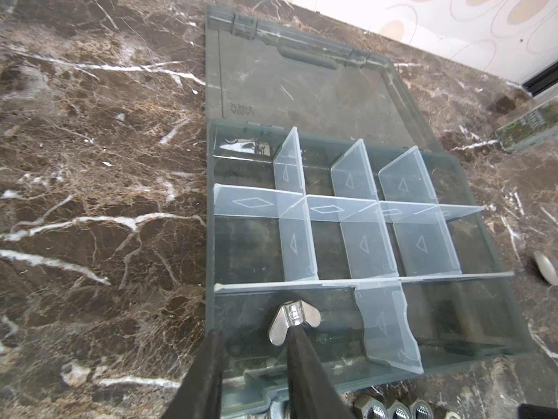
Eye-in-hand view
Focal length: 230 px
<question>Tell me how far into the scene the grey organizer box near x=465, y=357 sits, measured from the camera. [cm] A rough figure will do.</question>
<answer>21 centimeters.</answer>
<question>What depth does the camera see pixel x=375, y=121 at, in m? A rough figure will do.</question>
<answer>0.36 meters.</answer>
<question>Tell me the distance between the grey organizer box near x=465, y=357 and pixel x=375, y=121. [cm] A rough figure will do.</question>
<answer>27 centimeters.</answer>
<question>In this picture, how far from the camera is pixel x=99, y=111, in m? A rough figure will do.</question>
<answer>0.21 meters.</answer>
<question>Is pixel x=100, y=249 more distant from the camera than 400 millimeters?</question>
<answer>Nope.</answer>
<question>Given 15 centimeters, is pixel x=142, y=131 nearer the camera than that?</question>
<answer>Nope.</answer>
